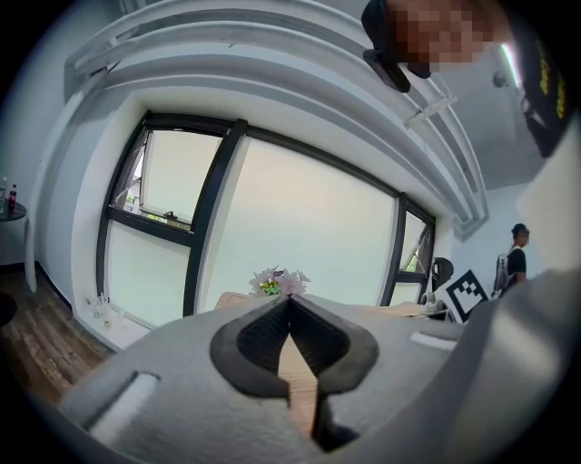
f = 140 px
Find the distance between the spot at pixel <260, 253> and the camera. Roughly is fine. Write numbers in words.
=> nine hundred fifteen millimetres
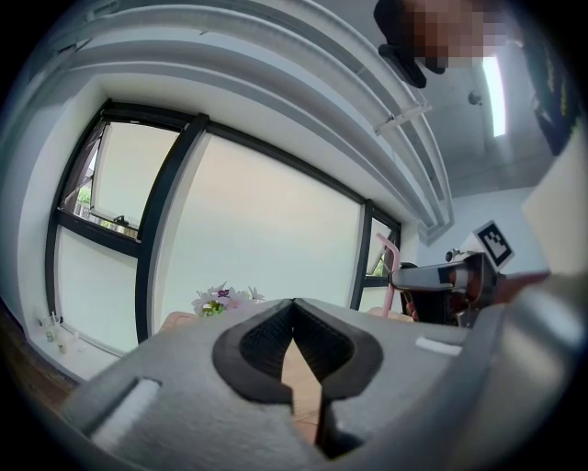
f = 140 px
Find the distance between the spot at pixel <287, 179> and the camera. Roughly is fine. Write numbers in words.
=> one thousand nine millimetres
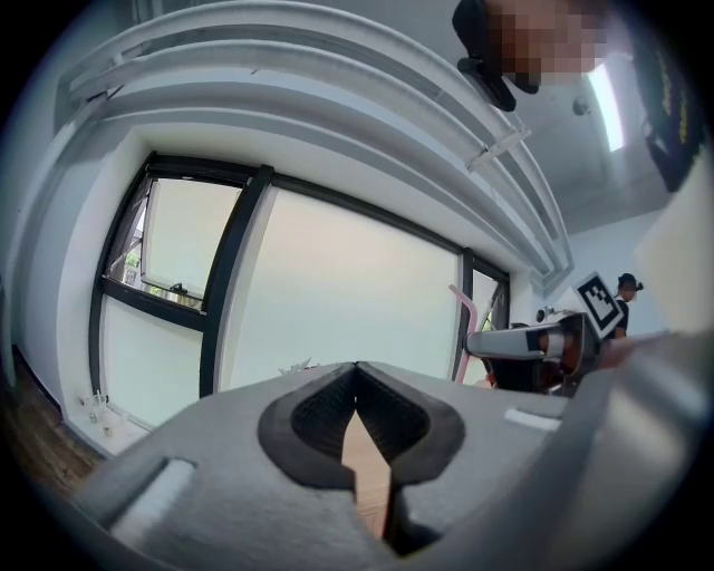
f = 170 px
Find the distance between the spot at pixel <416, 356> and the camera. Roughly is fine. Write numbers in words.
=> one thousand one hundred two millimetres
